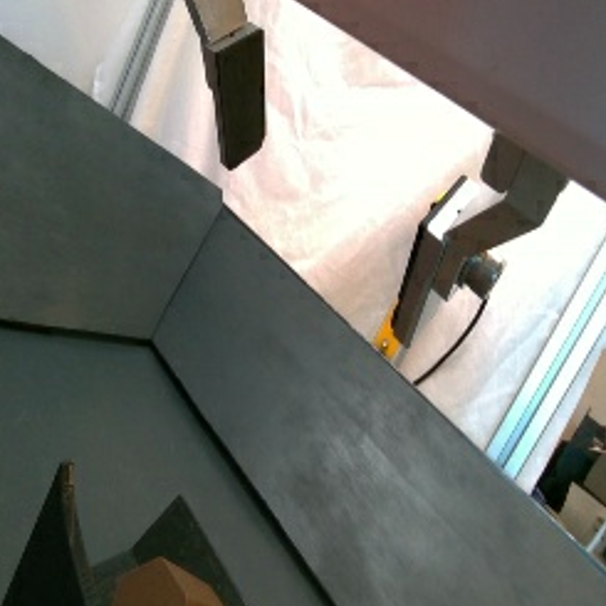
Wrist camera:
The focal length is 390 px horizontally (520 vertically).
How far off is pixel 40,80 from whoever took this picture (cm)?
38.4 centimeters
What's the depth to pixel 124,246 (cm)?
45.2 centimeters
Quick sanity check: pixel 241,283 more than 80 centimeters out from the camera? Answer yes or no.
no
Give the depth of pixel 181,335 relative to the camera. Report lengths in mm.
481 millimeters
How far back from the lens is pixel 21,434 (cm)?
27.0 centimeters
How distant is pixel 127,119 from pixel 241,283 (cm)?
55.3 centimeters
